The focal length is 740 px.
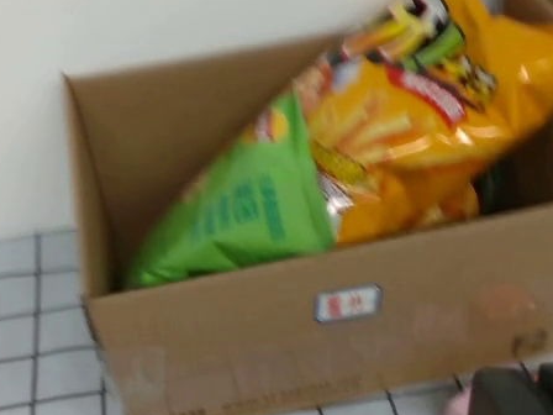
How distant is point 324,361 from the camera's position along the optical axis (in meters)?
0.464

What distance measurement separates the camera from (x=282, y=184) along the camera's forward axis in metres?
0.435

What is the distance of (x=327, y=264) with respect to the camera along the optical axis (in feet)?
1.318

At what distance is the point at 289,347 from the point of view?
443mm

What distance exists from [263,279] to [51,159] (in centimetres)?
27.2

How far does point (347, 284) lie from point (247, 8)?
23.4 cm

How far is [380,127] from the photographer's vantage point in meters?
0.480

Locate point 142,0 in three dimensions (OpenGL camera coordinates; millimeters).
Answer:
(-93, 144, -522)

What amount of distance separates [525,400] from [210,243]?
13.05 inches

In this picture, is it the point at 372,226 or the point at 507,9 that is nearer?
the point at 372,226

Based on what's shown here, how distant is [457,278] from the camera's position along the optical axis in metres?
0.438

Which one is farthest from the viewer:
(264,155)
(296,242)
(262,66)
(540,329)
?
(262,66)

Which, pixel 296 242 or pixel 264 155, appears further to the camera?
pixel 264 155

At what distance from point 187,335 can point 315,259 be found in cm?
8.4

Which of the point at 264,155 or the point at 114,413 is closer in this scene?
the point at 264,155

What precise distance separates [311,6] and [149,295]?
0.897 feet

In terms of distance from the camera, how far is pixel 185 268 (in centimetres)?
42.7

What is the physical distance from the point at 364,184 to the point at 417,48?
0.324 ft

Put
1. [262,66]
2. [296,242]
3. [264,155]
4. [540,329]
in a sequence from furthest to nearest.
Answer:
[262,66] → [540,329] → [264,155] → [296,242]

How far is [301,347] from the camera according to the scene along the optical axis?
0.446 metres

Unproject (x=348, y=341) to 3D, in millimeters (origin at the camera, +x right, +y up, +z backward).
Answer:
(44, -82, -455)

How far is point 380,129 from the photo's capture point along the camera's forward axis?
0.479m

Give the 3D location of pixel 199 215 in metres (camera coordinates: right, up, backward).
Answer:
(-0.046, -0.005, -0.446)
